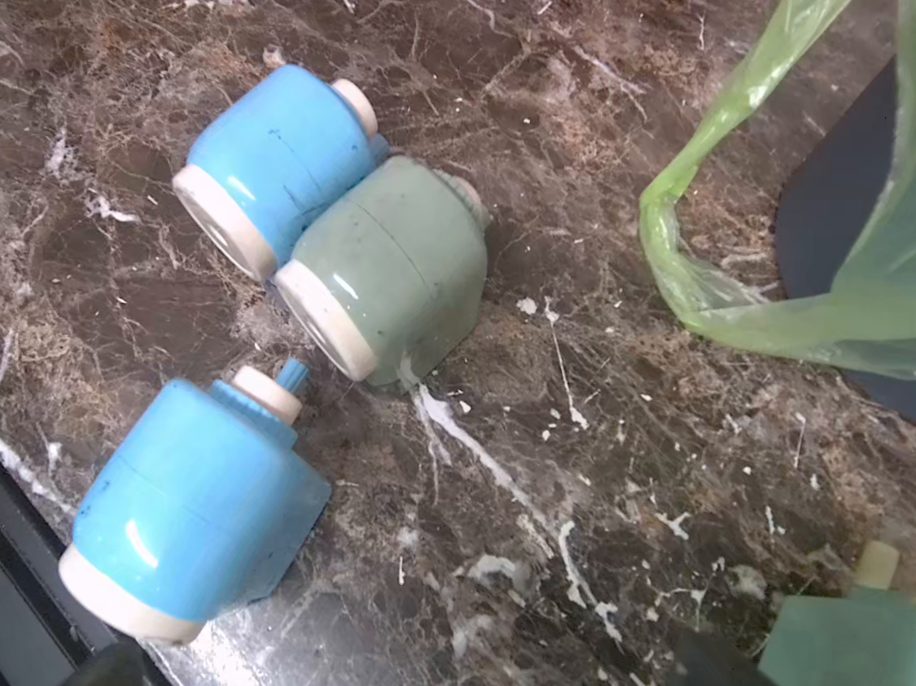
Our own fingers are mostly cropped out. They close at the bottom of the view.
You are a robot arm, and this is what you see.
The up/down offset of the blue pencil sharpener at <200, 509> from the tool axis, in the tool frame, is 0.023 m down.
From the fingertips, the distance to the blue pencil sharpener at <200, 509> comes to 0.093 m.
